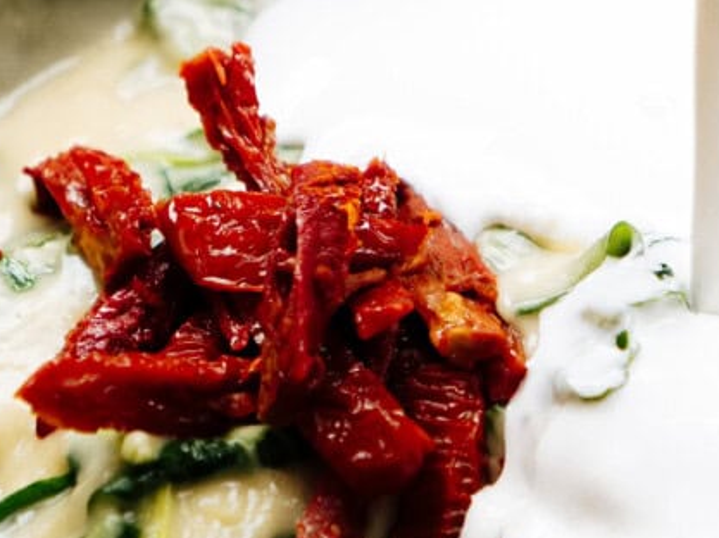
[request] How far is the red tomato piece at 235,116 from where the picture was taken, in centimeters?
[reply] 45.7 centimeters from the camera.
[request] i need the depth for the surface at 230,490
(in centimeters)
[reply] Roughly 42.2 centimeters from the viewpoint.
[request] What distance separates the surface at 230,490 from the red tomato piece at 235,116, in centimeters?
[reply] approx 6.9 centimeters
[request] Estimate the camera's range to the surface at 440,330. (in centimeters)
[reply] It's about 42.7 centimeters away.
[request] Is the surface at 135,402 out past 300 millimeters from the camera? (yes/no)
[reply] Yes
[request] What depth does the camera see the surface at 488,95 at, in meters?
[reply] Its depth is about 0.502 meters.
